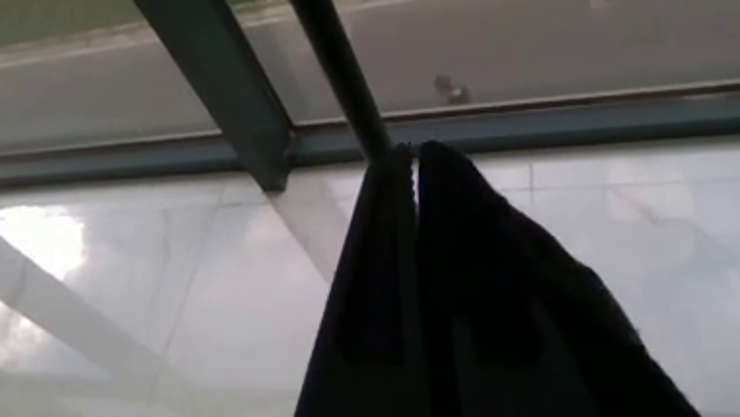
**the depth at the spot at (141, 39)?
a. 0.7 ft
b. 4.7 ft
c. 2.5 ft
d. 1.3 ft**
b

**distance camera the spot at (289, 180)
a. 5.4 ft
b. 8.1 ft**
a

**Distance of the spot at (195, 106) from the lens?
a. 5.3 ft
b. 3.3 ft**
a

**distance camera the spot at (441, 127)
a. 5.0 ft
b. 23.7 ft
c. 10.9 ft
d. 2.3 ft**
a

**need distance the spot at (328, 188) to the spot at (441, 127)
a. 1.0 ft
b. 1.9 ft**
a

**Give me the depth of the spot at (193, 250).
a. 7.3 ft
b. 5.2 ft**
b

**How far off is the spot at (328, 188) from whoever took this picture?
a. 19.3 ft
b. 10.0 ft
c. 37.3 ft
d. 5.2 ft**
d

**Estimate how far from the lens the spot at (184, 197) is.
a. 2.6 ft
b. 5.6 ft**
b

